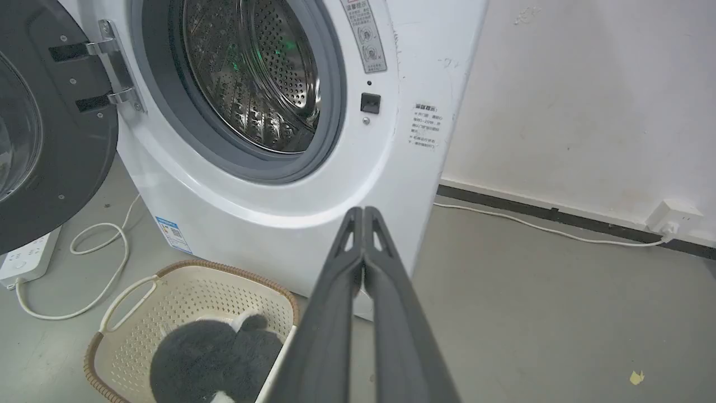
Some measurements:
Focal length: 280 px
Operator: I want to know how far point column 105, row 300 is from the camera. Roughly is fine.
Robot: ~622mm
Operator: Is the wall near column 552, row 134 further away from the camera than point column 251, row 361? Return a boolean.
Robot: true
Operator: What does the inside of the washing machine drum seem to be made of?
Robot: Shiny metal
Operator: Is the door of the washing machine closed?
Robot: No, it is open.
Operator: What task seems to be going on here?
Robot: The robot seems to be moving laundry between a basket and a washing machine.
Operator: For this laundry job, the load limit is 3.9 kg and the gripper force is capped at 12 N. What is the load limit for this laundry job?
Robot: 3.9 kg
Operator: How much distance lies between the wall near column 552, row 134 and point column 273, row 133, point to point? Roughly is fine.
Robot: ~727mm
